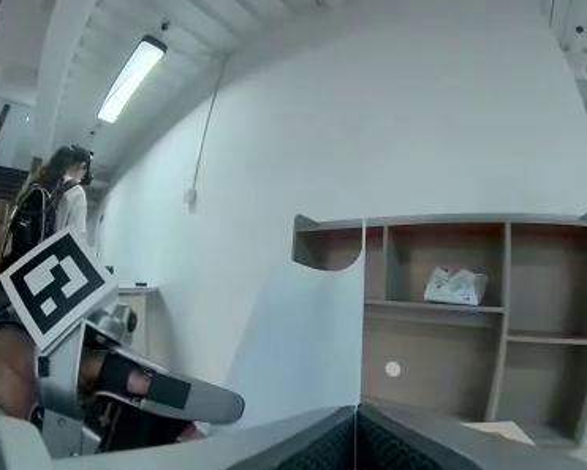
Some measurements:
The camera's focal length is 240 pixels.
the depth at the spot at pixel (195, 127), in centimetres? 182.7 cm
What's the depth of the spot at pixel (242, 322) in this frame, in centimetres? 110.5 cm
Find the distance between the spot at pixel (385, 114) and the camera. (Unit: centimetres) 84.2 cm
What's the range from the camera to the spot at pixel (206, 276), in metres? 1.358 m
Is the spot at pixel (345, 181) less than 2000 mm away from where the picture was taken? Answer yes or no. yes
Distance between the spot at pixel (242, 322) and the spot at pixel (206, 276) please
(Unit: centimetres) 39.5 cm
